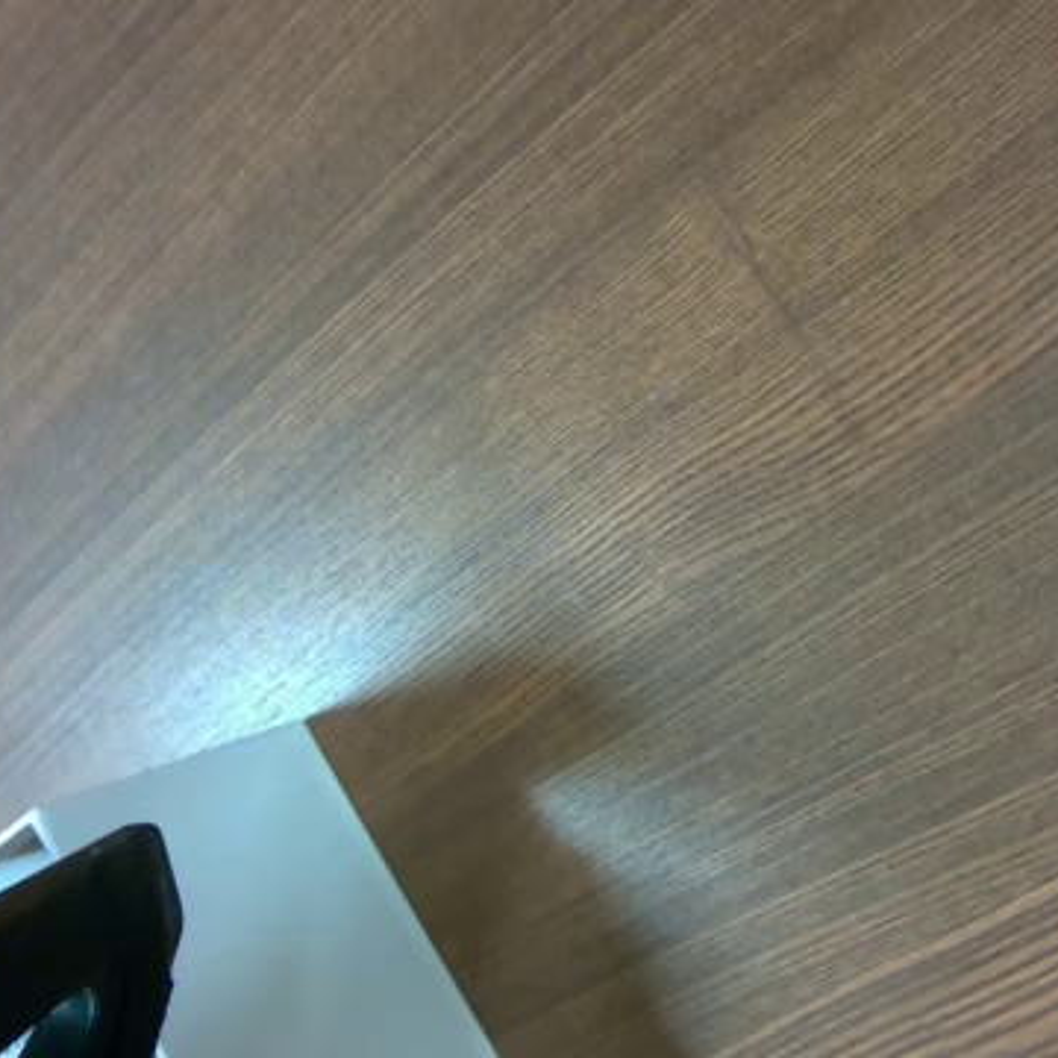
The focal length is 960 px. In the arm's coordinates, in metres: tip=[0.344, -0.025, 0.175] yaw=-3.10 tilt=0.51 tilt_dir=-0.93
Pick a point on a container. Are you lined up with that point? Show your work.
Container: at (292, 894)
Where the gripper would land: (859, 638)
Error right in the picture ≈ -0.167 m
Error up in the picture ≈ -0.081 m
Picture right, in the arm's axes = (cos(yaw), sin(yaw)) = (cos(-3.10), sin(-3.10)) = (-0.999, -0.042)
Picture up, in the arm's axes = (-sin(yaw), cos(yaw)) = (0.042, -0.999)
Move = error right × picture right + error up × picture up = -0.167 × (-0.999, -0.042) + (-0.081) × (0.042, -0.999) = (0.163, 0.088) m
Target = tip + move = (0.344, -0.025) + (0.163, 0.088) = (0.507, 0.063) m
Distance to move = √(0.163² + 0.088²) = 0.185 m
Lined up (within 0.02 m)? 0.185 ≥ 0.02, so no
